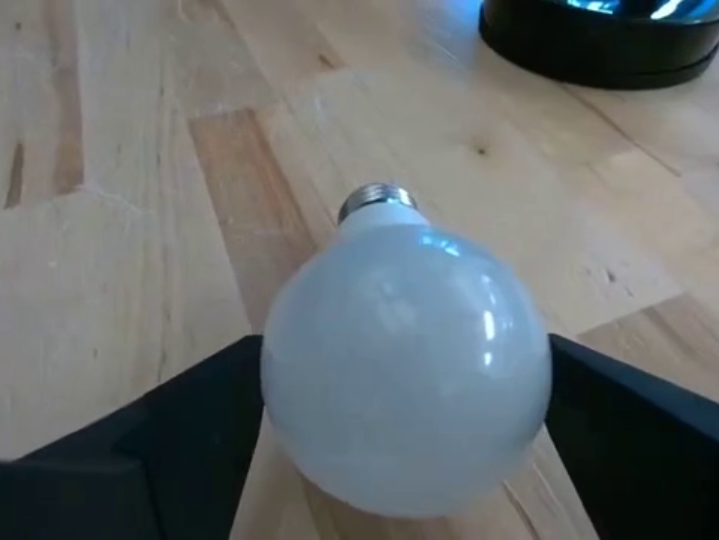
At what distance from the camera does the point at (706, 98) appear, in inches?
Estimated at 9.2 in.
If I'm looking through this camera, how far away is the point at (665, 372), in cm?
The depth is 13.3 cm.
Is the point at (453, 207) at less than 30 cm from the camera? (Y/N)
Y
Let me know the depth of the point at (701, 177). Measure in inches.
The point at (701, 177) sits about 7.6 in away.
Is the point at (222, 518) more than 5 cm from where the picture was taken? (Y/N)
Y
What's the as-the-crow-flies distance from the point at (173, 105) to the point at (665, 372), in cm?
That's roughly 22.3 cm.
